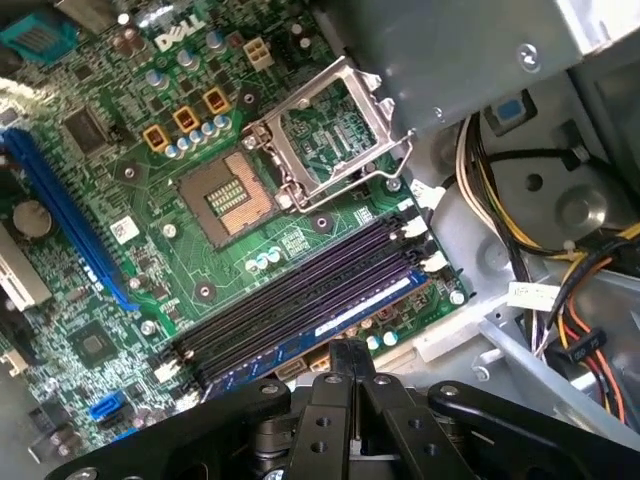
Q1. The open processor socket: how wide in cm?
A1. About 3.9 cm.

Q2. Next, the distance between the green motherboard at pixel column 130, row 230 and the ram at pixel column 334, row 321. I need it in cm.
A2. About 12.0 cm.

Q3. depth from camera for the open processor socket
I need it in cm.
A3. About 21.0 cm.

Q4. Quick one: depth of the ram in cm?
A4. About 19.9 cm.

Q5. Find the depth of the green motherboard. I need it in cm.
A5. About 21.3 cm.

